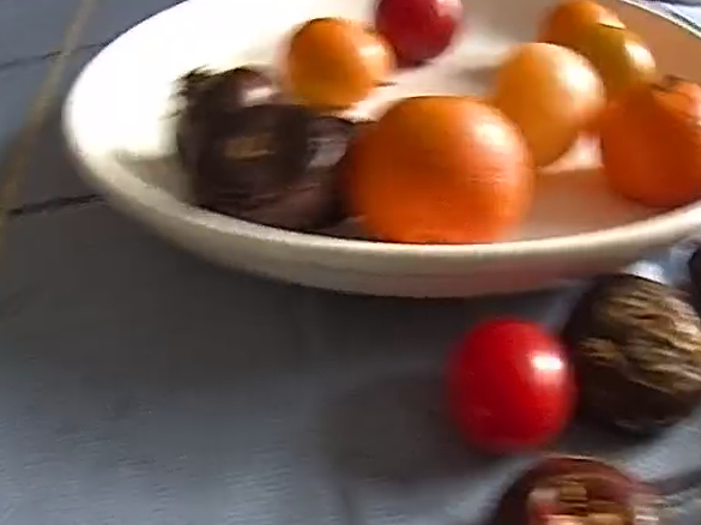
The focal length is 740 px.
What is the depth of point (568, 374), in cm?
16.5
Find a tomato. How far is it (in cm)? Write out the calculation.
Pixel: (509, 378)
Endpoints: (499, 319), (520, 449)
Size in pixels = √((520 - 499)² + (449 - 319)²) = 132 px
True size ≈ 3.0 cm
Depth = focal length · true size / size in pixels = 740 · 3.0 / 132 = 16.8 cm
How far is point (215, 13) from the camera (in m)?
0.31
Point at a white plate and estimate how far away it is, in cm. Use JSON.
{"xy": [118, 118], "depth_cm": 24.5}
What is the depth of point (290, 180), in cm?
17.8
